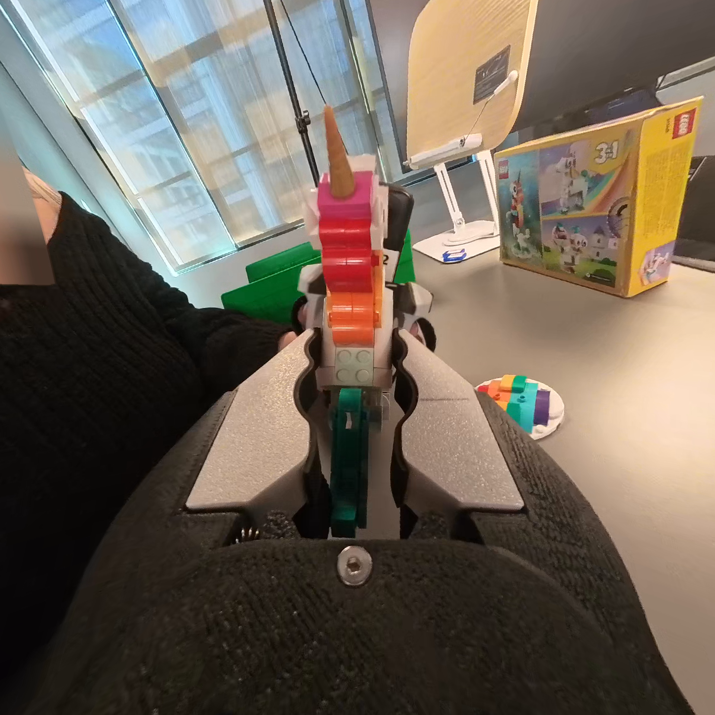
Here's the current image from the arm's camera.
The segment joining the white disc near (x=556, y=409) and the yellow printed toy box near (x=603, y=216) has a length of 20 cm.
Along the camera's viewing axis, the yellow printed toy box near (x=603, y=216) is 27 cm out.
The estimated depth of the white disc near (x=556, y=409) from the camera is 20 cm.
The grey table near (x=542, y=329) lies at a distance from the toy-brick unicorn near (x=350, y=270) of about 25 cm.
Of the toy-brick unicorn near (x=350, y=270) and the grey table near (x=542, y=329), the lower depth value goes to the toy-brick unicorn.
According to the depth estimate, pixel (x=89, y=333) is 24 cm from the camera.
